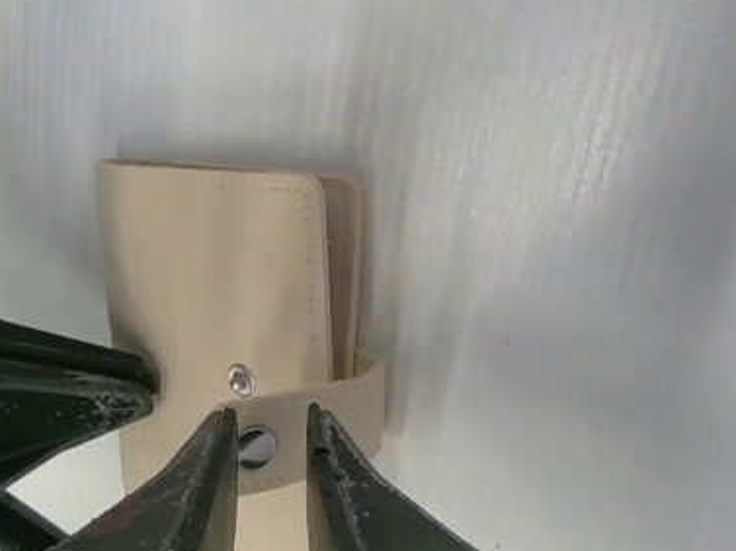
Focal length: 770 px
the surface at (x=629, y=20) camera distance - 14.2 cm
the surface at (x=38, y=221) camera range - 23.5 cm
the surface at (x=528, y=22) camera range - 15.1 cm
the surface at (x=526, y=233)–the surface at (x=489, y=329) distance - 2.2 cm
real distance the surface at (x=149, y=446) to the surface at (x=629, y=20) - 16.0 cm
the surface at (x=149, y=446) depth value - 21.3 cm
the surface at (x=526, y=233) distance from viewpoint - 15.9 cm
the surface at (x=38, y=221) → the surface at (x=528, y=22) length - 16.2 cm
